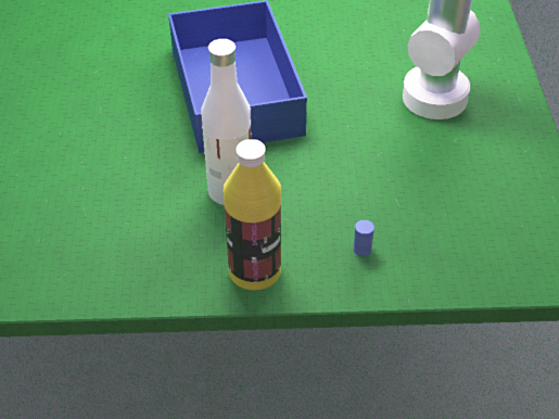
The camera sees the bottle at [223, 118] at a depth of 108.2 cm.
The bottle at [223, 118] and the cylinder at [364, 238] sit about 22.4 cm from each other.
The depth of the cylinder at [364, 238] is 109.8 cm.
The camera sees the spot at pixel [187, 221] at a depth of 116.5 cm.
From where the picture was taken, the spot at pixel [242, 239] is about 102.3 cm away.
